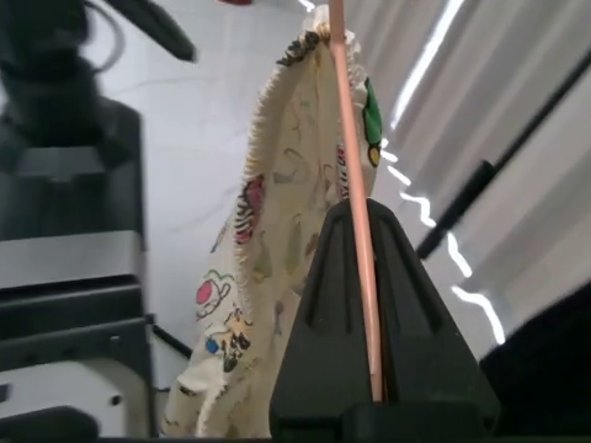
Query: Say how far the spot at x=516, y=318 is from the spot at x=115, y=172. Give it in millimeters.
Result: Around 1446 mm.
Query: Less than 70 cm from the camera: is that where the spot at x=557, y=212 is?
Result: No
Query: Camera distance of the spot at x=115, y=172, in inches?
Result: About 16.9 in.
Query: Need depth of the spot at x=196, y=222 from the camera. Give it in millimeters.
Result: That's 1392 mm.
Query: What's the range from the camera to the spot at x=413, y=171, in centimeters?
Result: That's 188.3 cm.
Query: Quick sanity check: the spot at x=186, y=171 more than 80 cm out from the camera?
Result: Yes
